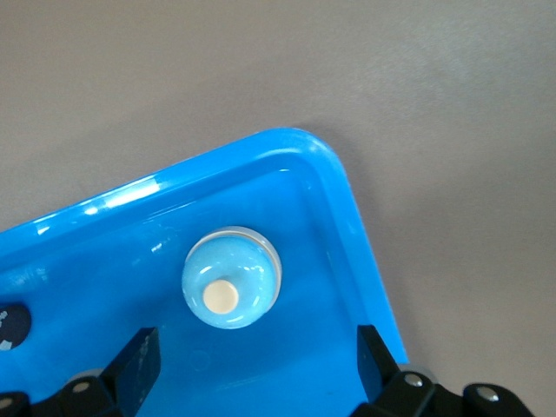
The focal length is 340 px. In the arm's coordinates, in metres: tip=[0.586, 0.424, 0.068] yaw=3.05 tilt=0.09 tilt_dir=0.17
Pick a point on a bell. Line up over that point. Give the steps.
Bell: at (232, 279)
Going straight down, the gripper lands at: (266, 302)
Gap right in the picture ≈ -0.018 m
Gap up in the picture ≈ 0.016 m
Picture right, in the arm's axes = (cos(yaw), sin(yaw)) = (cos(3.05), sin(3.05)) = (-0.996, 0.091)
Picture up, in the arm's axes = (-sin(yaw), cos(yaw)) = (-0.091, -0.996)
Move = gap right × picture right + gap up × picture up = -0.018 × (-0.996, 0.091) + 0.016 × (-0.091, -0.996) = (0.016, -0.018) m
Target = tip + move = (0.586, 0.424) + (0.016, -0.018) = (0.602, 0.406) m
Distance to move = √(0.016² + (-0.018)²) = 0.024 m
Lined up to begin with (within 0.02 m)? 0.024 ≥ 0.02, so no
